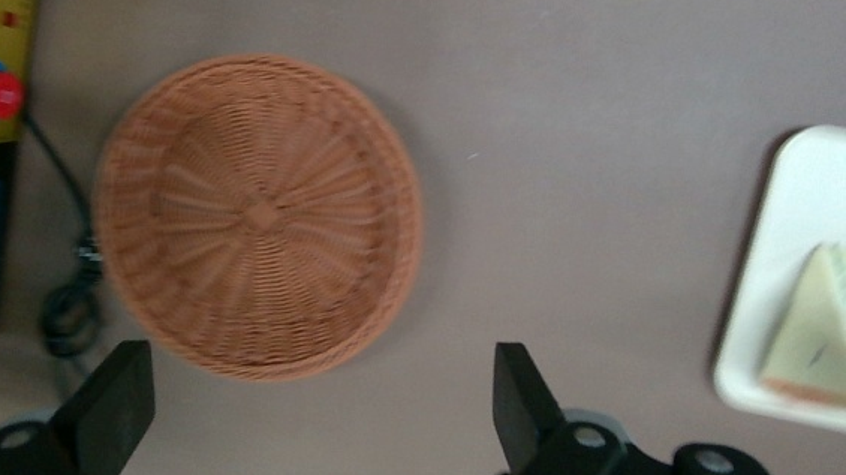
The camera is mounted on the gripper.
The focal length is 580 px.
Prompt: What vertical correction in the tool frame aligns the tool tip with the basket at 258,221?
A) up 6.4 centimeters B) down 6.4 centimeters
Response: B)

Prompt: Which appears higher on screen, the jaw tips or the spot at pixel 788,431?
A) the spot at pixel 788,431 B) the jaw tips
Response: B)

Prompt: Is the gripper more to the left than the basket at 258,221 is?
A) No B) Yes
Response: A)

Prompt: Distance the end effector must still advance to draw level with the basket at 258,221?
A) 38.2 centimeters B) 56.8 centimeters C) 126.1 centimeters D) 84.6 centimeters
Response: A)

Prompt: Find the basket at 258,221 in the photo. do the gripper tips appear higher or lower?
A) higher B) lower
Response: B)

